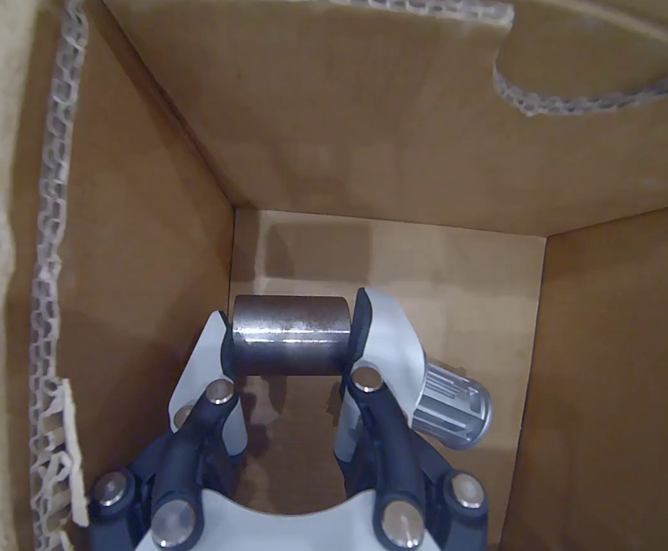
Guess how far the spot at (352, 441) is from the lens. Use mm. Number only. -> 86
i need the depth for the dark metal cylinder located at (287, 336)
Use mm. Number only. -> 113
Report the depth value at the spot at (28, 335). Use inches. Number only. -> 2.1
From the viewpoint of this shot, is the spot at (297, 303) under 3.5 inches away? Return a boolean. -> false
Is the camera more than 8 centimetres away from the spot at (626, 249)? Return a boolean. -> true
